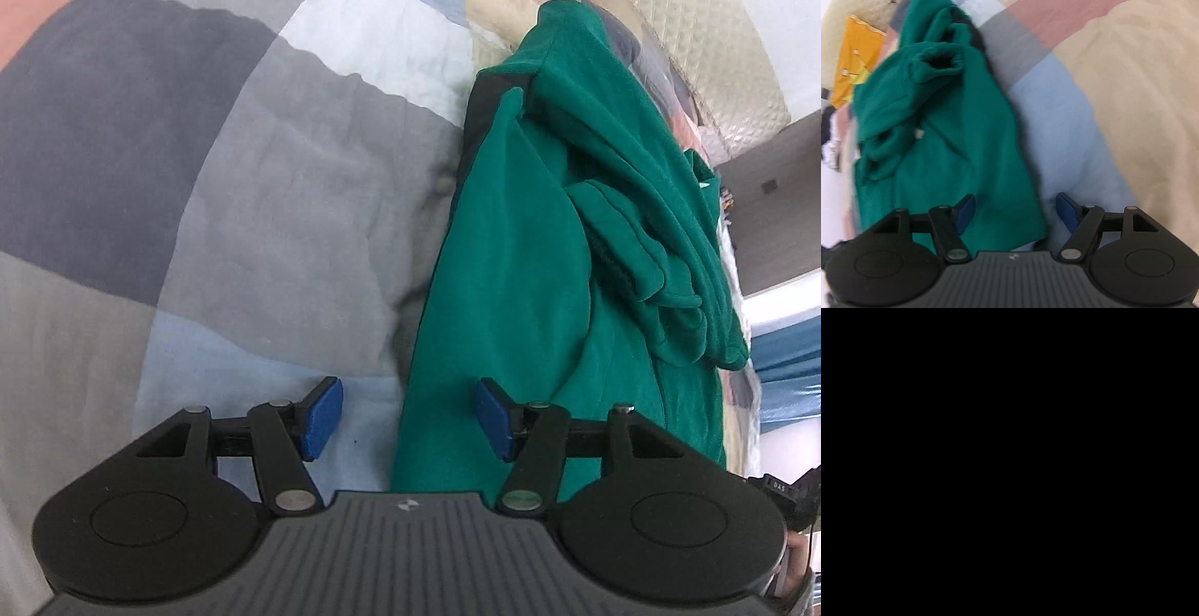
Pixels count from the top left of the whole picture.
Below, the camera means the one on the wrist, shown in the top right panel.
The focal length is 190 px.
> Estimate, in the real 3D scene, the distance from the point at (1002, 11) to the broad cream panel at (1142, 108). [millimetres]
My estimate is 276 mm.
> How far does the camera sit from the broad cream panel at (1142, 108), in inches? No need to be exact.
Roughly 5 in.
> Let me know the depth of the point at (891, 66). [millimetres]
265 mm.
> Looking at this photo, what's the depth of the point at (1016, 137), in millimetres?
Roughly 171 mm from the viewpoint.
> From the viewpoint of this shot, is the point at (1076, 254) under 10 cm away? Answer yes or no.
Yes
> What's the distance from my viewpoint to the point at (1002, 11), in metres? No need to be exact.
About 0.26 m.
